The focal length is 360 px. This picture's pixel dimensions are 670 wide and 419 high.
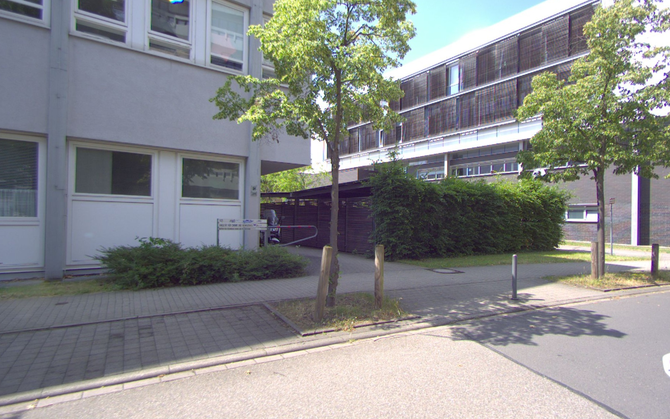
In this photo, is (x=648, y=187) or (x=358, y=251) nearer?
(x=358, y=251)

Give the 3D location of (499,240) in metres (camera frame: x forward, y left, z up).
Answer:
(15.12, -6.88, -1.25)

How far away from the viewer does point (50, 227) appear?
25.7ft

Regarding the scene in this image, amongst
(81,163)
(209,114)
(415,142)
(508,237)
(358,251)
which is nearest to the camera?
(209,114)

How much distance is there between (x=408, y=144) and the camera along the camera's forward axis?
1496 inches

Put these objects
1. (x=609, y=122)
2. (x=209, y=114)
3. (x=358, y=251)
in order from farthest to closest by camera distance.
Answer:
(x=358, y=251) → (x=609, y=122) → (x=209, y=114)

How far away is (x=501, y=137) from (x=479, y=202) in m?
18.3

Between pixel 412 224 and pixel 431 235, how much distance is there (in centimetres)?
100

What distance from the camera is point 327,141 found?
5.80 m

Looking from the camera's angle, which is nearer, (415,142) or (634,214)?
(634,214)

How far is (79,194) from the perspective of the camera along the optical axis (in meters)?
8.38

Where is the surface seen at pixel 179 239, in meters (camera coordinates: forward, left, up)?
(9.68, 4.19, -0.78)

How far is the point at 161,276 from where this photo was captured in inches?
278

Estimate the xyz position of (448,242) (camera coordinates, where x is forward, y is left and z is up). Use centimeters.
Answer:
(1353, -423, -120)

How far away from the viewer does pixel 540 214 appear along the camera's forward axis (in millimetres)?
16810

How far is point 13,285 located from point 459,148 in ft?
107

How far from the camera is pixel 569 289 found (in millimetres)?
7586

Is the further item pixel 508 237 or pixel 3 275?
pixel 508 237

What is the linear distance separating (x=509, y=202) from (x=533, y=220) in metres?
1.87

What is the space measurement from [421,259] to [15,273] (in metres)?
10.4

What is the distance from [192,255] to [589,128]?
10.7 m

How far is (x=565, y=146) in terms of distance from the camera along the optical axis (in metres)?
10.7

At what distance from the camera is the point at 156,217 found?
9.34 metres
